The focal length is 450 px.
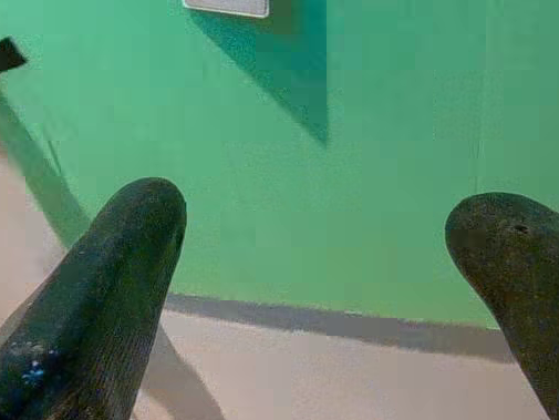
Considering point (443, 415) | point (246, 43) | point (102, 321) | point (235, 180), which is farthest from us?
point (443, 415)

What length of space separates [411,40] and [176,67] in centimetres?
9.8

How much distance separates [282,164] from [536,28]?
0.111 metres

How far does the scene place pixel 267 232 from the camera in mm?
234

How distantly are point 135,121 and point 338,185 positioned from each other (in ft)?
0.335

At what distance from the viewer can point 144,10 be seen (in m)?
0.179

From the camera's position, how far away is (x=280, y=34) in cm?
16.6

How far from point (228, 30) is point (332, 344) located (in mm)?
200

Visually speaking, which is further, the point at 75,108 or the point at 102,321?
the point at 75,108

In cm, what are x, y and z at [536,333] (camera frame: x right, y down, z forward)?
(4.3, 2.1, 7.5)

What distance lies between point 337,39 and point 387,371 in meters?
0.214

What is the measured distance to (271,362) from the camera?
12.87 inches

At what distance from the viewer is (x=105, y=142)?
0.231 metres

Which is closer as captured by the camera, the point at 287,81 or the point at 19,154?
the point at 287,81

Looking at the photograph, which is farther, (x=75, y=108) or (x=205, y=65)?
(x=75, y=108)

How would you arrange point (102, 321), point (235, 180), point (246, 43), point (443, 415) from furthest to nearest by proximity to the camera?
point (443, 415), point (235, 180), point (246, 43), point (102, 321)

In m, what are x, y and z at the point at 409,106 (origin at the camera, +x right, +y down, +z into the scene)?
(0.050, -0.040, 0.169)

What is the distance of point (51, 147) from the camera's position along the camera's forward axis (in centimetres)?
24.7

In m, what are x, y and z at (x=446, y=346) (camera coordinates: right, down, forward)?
(0.093, 0.076, 0.251)

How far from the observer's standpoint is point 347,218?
0.212 m

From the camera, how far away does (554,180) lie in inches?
6.63

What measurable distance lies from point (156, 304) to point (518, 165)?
14.8 cm

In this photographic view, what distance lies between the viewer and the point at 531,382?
0.257 feet
